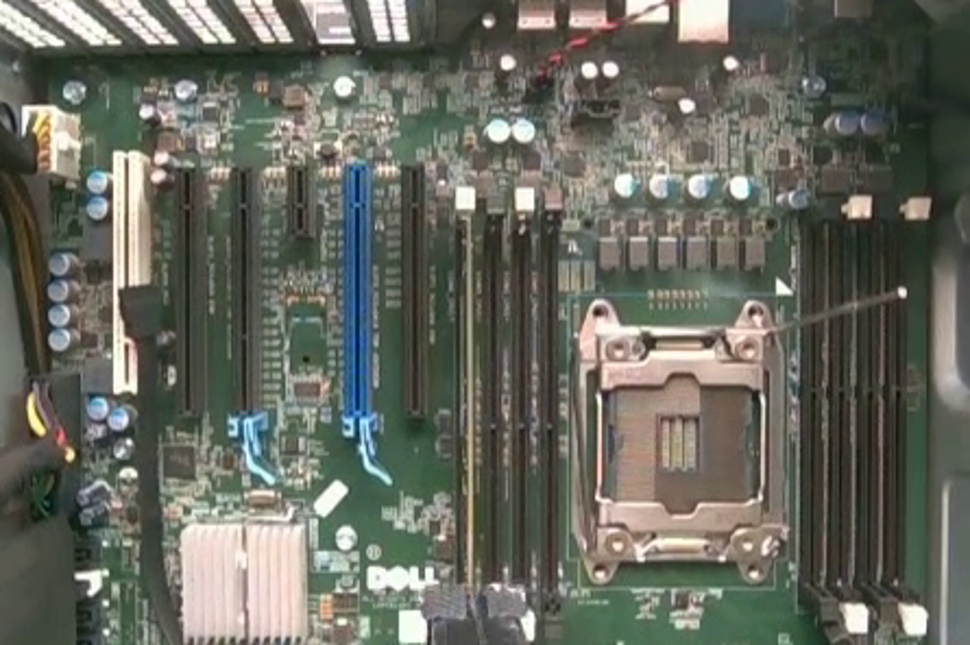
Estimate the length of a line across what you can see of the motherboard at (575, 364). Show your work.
Actual span ≈ 31.6 cm
Edges: (62, 364), (925, 364)
Span in pixels = 925 - 62 = 863 px
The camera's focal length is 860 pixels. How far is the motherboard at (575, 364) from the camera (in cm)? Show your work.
Depth = focal length × actual span / span in pixels = 860 × 31.6 / 863 = 31.5 cm
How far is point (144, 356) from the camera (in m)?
0.300
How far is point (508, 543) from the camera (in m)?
0.311
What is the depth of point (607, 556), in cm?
30.8
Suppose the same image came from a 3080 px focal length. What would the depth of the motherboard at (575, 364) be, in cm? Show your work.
Depth = focal length × actual span / span in pixels = 3080 × 31.6 / 863 = 112.8 cm
